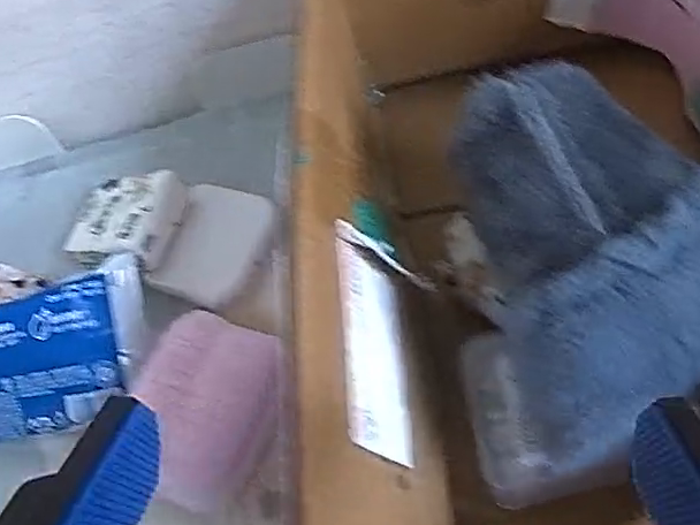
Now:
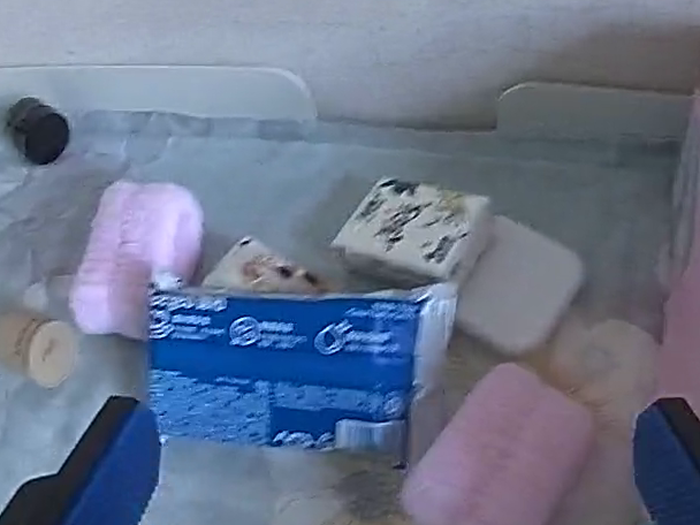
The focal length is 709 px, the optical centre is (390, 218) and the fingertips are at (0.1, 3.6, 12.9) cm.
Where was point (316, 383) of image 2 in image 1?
[41, 368]
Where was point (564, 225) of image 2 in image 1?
[259, 176]
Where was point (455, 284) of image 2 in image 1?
[142, 254]
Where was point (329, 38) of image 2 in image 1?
[41, 74]
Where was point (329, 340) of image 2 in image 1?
[40, 327]
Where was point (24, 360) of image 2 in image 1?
out of view
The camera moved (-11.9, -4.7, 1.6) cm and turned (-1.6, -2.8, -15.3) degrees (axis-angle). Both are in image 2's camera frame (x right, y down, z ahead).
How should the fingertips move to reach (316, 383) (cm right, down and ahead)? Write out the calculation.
Match in image 1: (41, 368)
Lens distortion: too large to triangulate
Depth by eye: about 26.7 cm
Right of the camera: about -2.9 cm
Down from the camera: about 6.4 cm
Offset = (right, down, depth) - fingertips = (-2.9, 6.4, 26.7) - (0.1, 3.6, 12.9) = (-3.0, 2.8, 13.8) cm
Between the fingers? no
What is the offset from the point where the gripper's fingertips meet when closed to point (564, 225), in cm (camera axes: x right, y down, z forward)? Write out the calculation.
Match in image 1: (259, 176)
Lens distortion: small
Without the rotation = (259, 176) rotated by (1.6, 2.8, 15.3) degrees = (312, 128)
Parallax in x = 312 - 564 = -252 px
Pixels from centre = 312 - 390 = -78 px
Depth = (focal length * move right - pixels from centre * move ahead) / parallax = (709 * (-11.9) - (-78) * 1.6) / (-252) = (-8437.1 - (-124.8)) / (-252) = -8312.3 / (-252) = 33.0 cm
Right of the camera: about 8.3 cm
Down from the camera: about 0.3 cm
Offset = (right, down, depth) - fingertips = (8.3, 0.3, 33.0) - (0.1, 3.6, 12.9) = (8.2, -3.3, 20.1) cm
Between the fingers? no
